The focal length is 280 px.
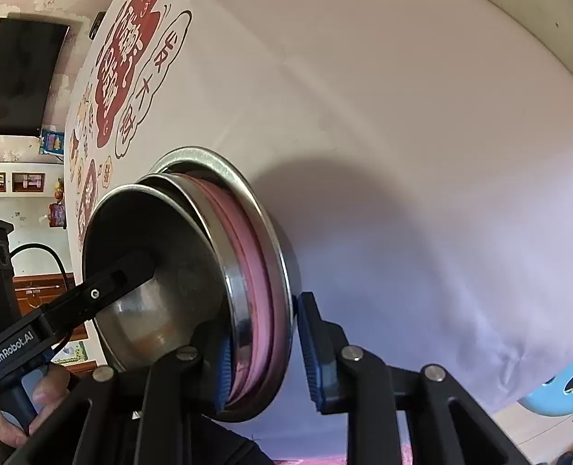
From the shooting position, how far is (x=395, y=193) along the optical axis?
0.386 feet

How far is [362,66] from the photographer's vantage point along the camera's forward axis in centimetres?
12.1

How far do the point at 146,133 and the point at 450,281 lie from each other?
11.97 inches

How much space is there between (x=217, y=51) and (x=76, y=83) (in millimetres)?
987

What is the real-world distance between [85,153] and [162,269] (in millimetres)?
541

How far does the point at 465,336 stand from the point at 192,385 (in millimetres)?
109

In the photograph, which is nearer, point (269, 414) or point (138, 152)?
point (269, 414)

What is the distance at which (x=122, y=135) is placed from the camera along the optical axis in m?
0.317

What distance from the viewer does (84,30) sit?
4.026 feet

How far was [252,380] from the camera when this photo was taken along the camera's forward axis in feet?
0.315

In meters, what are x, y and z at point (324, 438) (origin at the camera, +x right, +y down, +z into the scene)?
(0.026, 0.132, 0.142)

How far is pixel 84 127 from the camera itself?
511 millimetres

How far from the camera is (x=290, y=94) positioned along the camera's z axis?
0.149 m

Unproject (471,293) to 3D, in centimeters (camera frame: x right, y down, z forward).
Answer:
(7.9, 2.6, 9.7)

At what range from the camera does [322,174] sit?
14.0 centimetres

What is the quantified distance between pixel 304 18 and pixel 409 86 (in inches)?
3.40

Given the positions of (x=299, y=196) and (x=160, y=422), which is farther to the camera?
(x=299, y=196)

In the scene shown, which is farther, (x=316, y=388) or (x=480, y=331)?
(x=480, y=331)

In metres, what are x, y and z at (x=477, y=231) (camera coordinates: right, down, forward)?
(0.079, 0.000, 0.096)

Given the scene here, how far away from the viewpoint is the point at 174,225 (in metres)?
0.131

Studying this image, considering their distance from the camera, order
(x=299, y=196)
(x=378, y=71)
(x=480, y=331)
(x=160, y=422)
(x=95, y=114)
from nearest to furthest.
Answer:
(x=160, y=422), (x=480, y=331), (x=378, y=71), (x=299, y=196), (x=95, y=114)

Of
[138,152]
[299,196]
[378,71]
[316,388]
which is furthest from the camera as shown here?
[138,152]

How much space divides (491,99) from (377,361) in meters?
0.113
